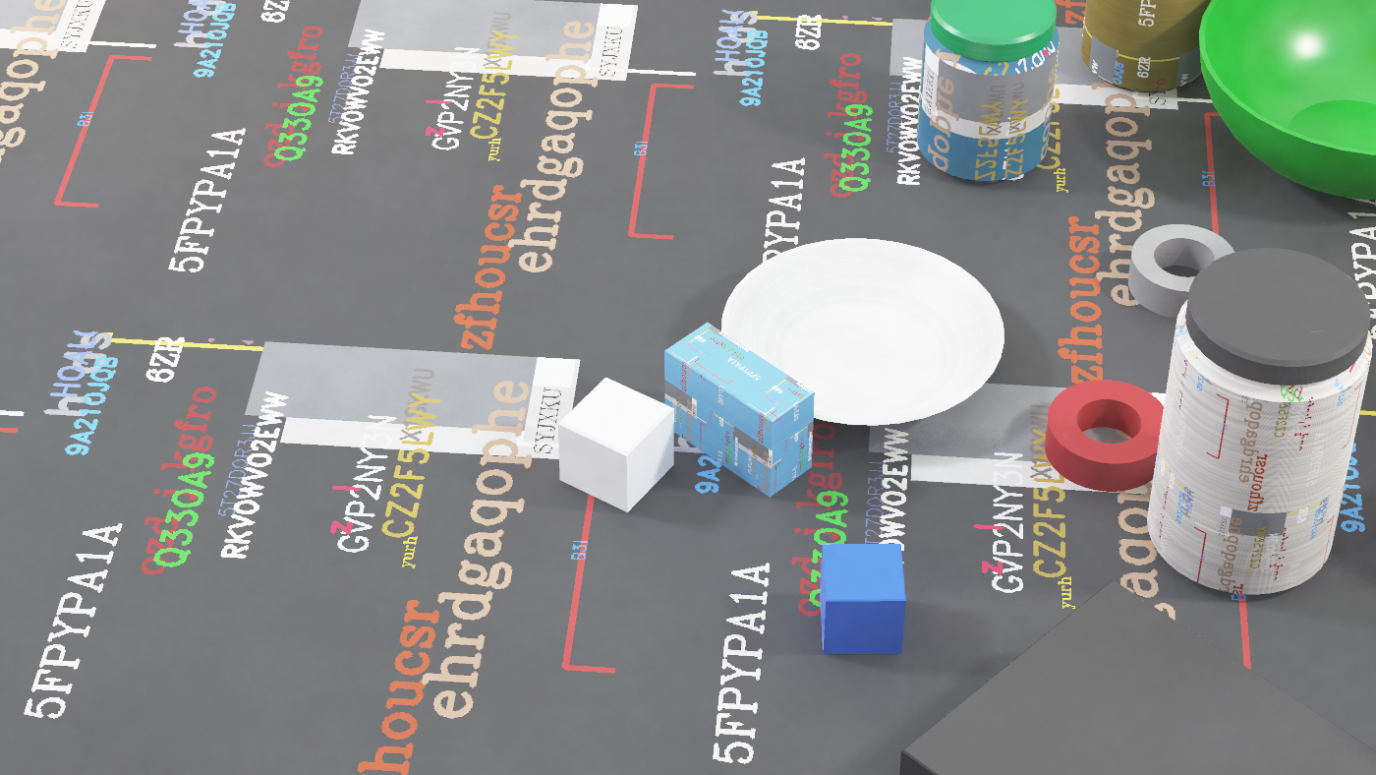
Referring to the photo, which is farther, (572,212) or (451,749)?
(572,212)

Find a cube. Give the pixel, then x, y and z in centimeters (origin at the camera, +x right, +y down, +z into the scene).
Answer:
(862, 599), at (8.0, 9.7, 137.5)

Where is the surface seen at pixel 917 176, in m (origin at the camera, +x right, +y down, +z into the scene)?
(0.127, -0.116, 1.663)

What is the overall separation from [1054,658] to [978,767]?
73 millimetres

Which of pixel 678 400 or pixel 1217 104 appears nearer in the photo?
pixel 678 400

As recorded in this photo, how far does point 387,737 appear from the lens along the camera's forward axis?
4.468ft

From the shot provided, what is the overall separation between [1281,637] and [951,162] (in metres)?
0.365

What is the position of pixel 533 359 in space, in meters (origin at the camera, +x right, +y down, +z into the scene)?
(-0.080, -0.014, 1.550)

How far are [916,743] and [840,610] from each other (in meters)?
0.103

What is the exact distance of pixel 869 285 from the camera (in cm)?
158.0

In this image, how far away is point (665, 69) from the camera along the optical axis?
5.693 ft

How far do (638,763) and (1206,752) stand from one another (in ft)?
0.826

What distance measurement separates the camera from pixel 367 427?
1512 mm

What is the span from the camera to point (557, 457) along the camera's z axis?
1497 millimetres

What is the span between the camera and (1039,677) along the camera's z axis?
1.322 meters

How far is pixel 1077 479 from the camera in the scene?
58.32 inches

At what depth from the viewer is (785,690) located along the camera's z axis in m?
1.383

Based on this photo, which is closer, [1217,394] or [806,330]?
[1217,394]
